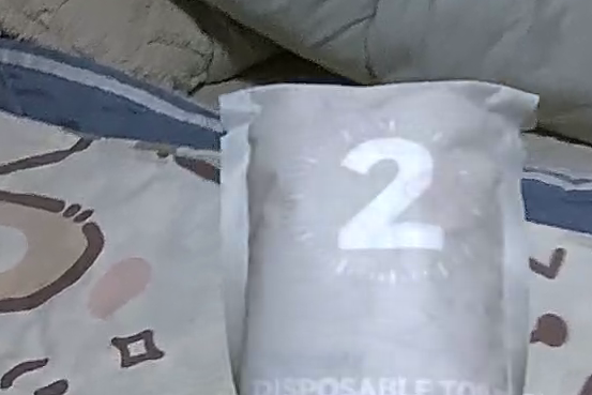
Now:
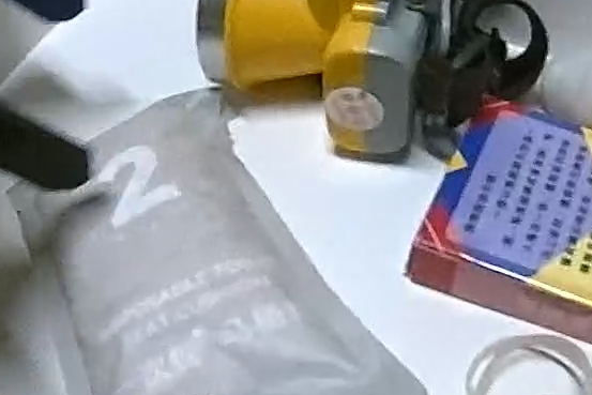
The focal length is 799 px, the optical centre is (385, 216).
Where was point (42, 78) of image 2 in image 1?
out of view
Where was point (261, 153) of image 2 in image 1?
out of view
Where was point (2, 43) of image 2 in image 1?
out of view
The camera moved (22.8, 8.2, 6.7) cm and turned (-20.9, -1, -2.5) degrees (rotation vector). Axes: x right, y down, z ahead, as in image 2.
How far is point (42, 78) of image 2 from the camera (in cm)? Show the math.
In image 1: out of view, so can't triangulate
Estimated depth ≈ 27.2 cm
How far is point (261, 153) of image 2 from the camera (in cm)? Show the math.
In image 1: out of view, so can't triangulate
Estimated depth ≈ 24.8 cm
